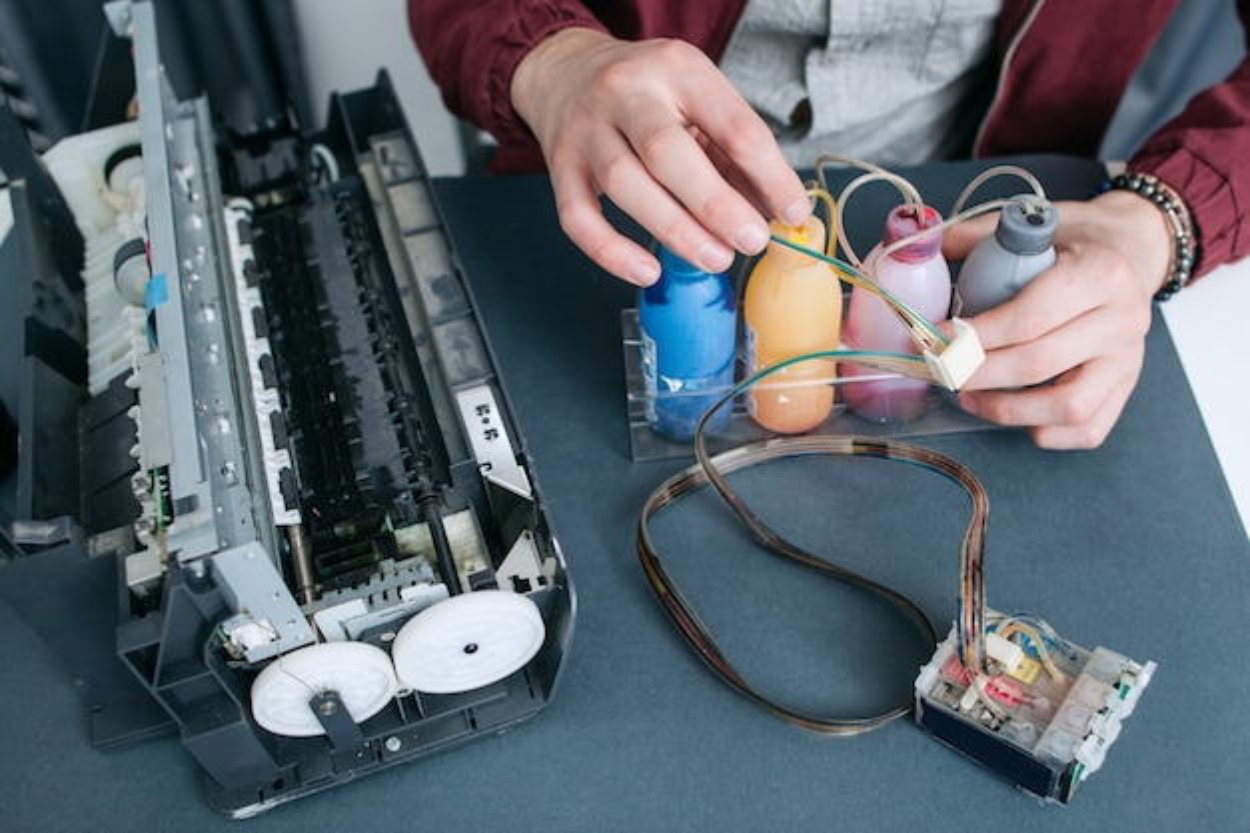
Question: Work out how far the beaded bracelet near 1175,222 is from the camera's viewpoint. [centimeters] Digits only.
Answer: 99.0

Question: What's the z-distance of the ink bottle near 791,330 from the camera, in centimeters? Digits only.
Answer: 90.8

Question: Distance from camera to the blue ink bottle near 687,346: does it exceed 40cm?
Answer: Yes

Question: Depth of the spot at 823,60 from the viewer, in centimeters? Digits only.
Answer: 109.3

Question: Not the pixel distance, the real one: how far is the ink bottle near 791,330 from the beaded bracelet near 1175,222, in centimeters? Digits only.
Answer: 26.0

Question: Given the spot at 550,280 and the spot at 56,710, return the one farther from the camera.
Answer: spot at 550,280

